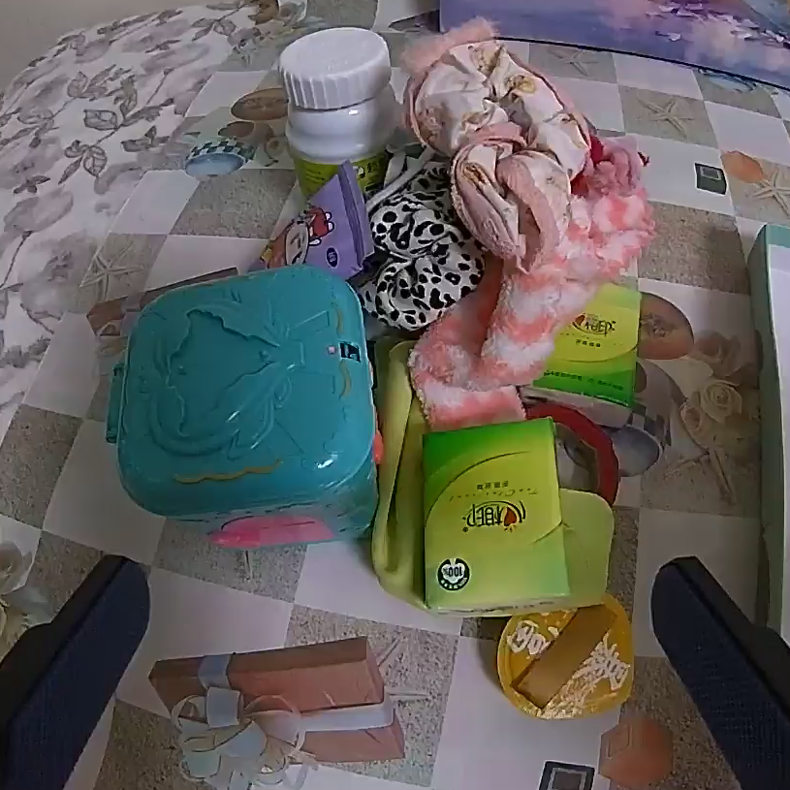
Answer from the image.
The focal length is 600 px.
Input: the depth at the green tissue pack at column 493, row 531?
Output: 190 millimeters.
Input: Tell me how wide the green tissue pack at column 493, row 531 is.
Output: 46 millimeters.
